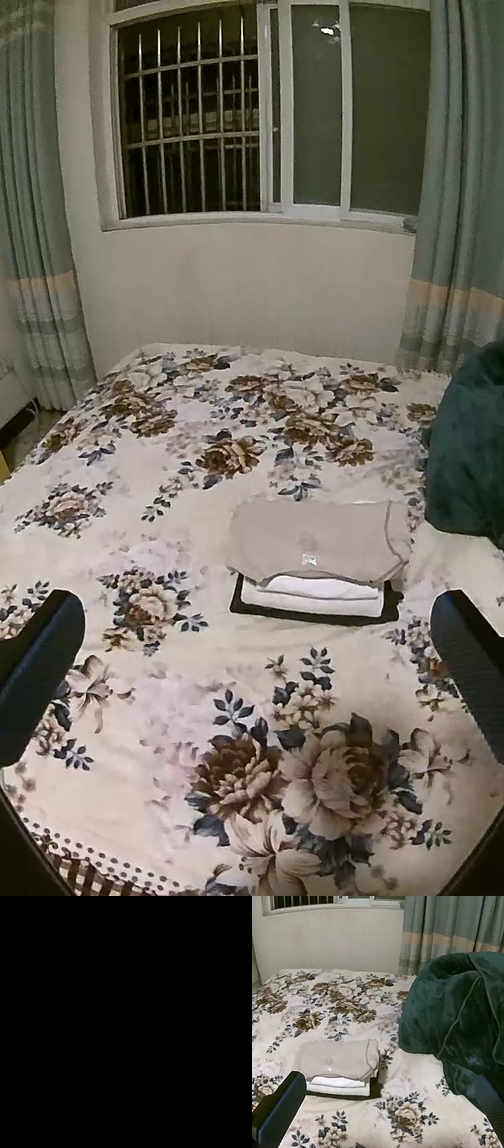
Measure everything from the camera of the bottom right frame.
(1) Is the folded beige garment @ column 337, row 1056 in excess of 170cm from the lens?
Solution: no
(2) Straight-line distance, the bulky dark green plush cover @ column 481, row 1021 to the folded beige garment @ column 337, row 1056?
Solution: 69.8cm
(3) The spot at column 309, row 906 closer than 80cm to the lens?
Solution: no
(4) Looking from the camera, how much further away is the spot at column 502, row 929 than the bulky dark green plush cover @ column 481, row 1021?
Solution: 52.6cm
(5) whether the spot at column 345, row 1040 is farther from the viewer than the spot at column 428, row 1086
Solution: yes
